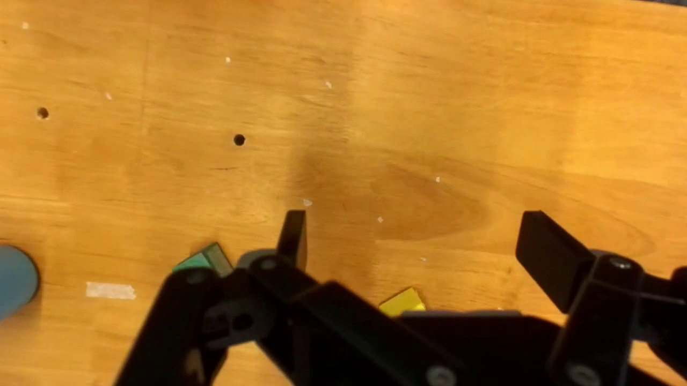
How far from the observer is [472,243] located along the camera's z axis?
33.4 cm

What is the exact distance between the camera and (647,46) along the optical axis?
0.325 metres

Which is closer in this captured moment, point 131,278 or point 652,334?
point 652,334

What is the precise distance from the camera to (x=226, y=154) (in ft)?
1.071

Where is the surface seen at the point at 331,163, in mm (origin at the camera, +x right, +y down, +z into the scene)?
(-11, -26, 328)

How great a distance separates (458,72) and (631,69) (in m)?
0.144

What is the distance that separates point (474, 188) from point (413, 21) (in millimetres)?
147

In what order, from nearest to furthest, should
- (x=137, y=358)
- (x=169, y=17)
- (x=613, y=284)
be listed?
(x=137, y=358)
(x=613, y=284)
(x=169, y=17)

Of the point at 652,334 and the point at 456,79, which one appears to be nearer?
the point at 652,334

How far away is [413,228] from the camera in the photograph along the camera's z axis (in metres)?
0.333

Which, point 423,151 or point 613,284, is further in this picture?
point 423,151

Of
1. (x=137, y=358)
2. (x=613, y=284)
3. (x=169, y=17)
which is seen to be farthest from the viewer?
(x=169, y=17)

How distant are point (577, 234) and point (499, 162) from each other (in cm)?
9.2

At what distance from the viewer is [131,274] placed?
332 mm

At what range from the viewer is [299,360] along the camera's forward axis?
98 mm

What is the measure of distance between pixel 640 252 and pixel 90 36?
1.613 ft

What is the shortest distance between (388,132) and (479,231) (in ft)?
0.376

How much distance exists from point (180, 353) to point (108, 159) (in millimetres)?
299

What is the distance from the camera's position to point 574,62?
1.067 feet

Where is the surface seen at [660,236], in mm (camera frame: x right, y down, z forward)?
(270, 36, 337)

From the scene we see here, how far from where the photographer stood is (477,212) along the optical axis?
1.091 feet

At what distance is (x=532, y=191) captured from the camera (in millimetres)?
332

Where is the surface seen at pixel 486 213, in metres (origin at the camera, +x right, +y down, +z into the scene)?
(0.120, 0.016, 0.333)
